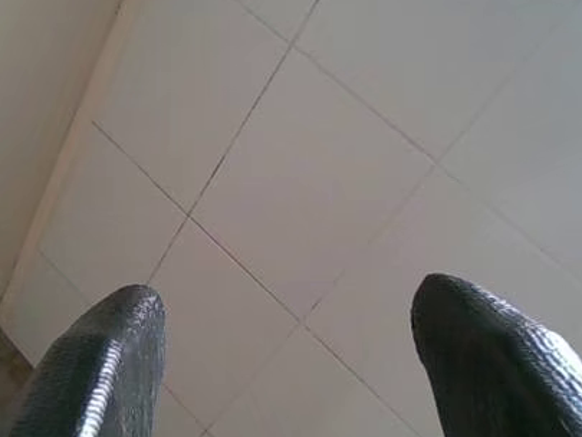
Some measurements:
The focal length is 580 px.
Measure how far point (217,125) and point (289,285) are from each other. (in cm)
approx. 20.6 centimeters

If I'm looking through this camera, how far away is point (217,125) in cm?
approx. 69.1 centimeters

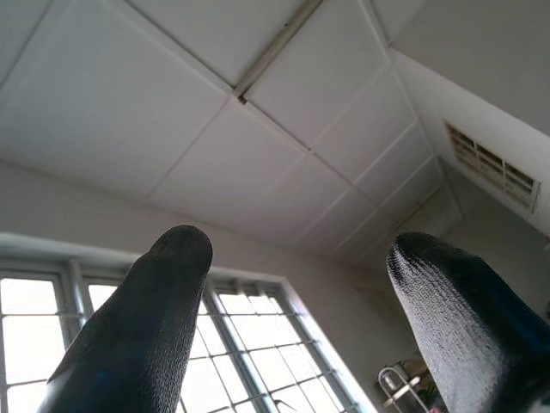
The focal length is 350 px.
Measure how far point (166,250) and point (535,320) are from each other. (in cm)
approx. 7.4 centimeters

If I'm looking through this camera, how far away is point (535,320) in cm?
approx. 5.9 centimeters

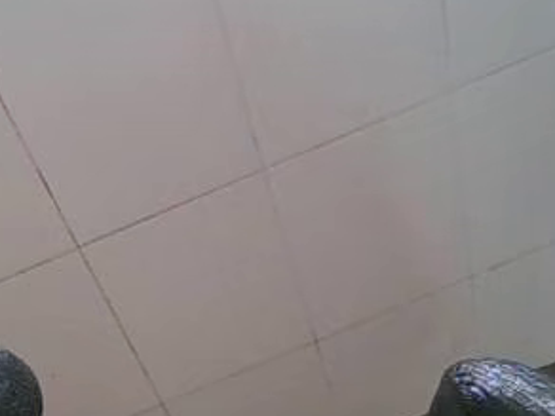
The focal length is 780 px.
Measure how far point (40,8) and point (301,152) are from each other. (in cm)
approx. 27.7 centimeters

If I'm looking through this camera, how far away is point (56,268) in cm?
approx. 73.9 centimeters

